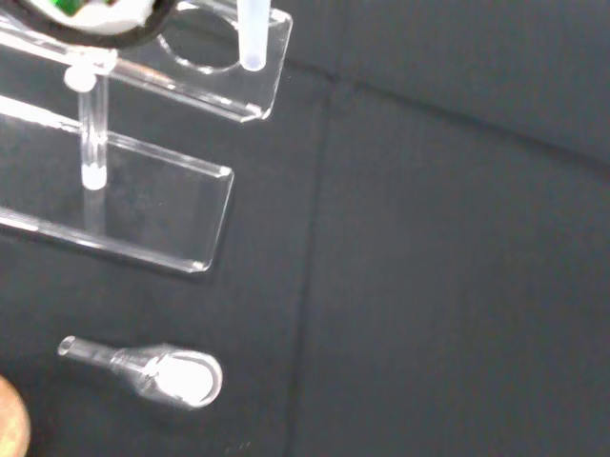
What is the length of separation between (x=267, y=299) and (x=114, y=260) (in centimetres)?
11.7

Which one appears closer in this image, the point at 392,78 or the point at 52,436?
the point at 52,436

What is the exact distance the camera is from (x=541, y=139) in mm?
647

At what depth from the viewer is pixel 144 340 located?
1.342 ft

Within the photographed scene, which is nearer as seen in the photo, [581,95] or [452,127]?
[452,127]

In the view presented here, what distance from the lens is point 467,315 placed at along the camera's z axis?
508 millimetres

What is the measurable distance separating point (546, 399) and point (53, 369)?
38.8cm

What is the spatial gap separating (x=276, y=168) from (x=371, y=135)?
0.364ft

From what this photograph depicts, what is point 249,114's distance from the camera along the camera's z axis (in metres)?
0.30

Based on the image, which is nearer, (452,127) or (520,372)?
(520,372)

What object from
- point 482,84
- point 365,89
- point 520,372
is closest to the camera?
point 520,372

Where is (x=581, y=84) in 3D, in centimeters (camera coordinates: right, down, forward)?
(33.5, -17.8, 71.9)

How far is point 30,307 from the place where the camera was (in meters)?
0.40

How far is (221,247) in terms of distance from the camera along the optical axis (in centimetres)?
46.1

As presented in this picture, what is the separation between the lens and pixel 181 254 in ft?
1.47

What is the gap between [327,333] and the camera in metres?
0.46

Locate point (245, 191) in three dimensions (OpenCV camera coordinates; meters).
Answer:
(-0.053, -0.032, 0.492)

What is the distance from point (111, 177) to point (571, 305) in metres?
0.43

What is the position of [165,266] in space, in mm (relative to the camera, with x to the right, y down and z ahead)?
(-107, 28, 439)

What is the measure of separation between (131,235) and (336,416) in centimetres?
20.5

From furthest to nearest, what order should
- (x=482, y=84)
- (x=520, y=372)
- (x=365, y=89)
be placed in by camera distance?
(x=482, y=84) > (x=365, y=89) > (x=520, y=372)

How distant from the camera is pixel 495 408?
0.48 m

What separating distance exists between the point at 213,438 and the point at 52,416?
10.3 centimetres
